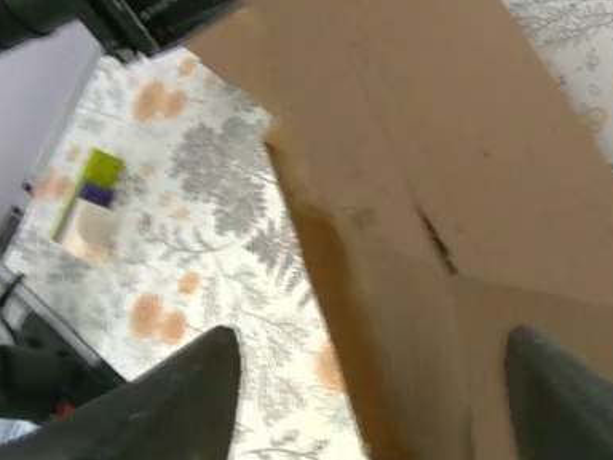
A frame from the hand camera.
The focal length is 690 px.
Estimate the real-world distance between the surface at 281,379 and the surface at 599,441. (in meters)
0.427 m
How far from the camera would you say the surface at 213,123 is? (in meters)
I'd say 0.627 m.
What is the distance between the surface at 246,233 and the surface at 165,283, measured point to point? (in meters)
Roughly 0.096 m in a straight line.
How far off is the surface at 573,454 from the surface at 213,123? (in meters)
That's roughly 0.565 m.
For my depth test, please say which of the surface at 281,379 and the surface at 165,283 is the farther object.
Probably the surface at 165,283.
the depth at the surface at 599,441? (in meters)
Roughly 0.078 m.
